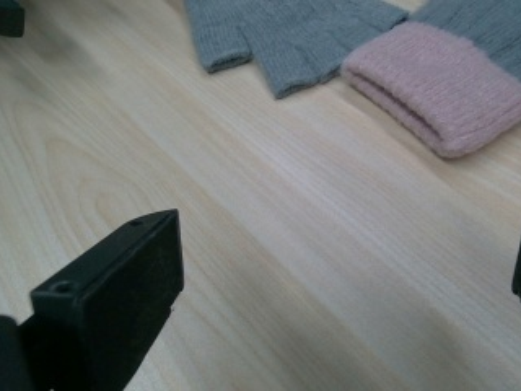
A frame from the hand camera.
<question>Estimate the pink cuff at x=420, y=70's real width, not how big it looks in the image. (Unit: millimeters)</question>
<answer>Around 77 millimeters, I'd say.</answer>
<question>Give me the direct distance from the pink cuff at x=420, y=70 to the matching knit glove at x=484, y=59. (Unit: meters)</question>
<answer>That's roughly 0.034 meters.</answer>
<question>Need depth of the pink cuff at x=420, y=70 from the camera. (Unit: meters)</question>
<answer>Its depth is about 0.164 meters.</answer>
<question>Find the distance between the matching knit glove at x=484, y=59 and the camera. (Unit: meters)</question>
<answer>0.170 meters from the camera.</answer>
